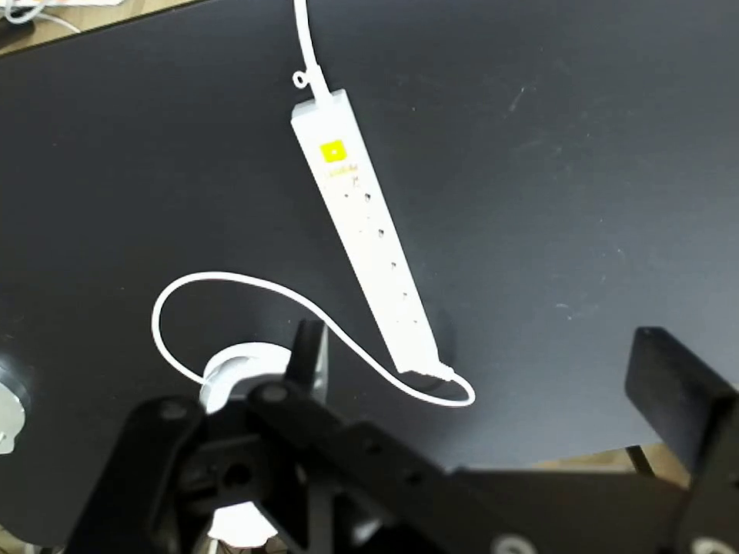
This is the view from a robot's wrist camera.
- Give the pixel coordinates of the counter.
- (x=572, y=215)
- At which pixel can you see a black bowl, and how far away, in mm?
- I'd need a view that shows the black bowl, and this one doesn't.
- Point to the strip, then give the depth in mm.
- (x=364, y=238), 558 millimeters
